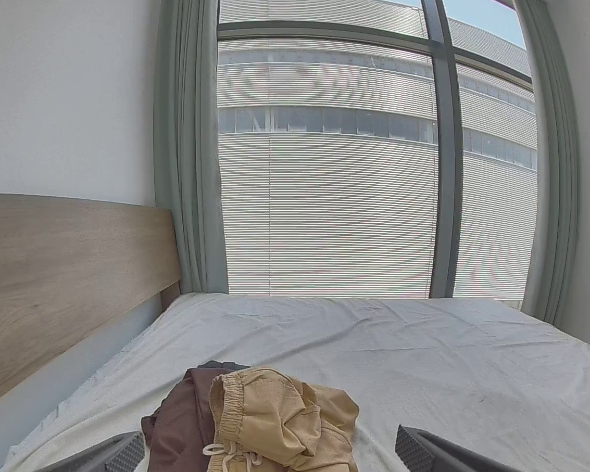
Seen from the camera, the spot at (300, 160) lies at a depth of 1.61 m.
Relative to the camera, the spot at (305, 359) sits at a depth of 0.73 m.
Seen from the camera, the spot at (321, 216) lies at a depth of 1.62 m.
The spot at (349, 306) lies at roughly 1.30 m from the camera.
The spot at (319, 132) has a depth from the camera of 1.62 m.
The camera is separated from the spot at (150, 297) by 1.11 m.
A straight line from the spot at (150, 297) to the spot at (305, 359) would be 0.80 m long.
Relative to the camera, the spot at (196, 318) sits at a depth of 1.01 m.
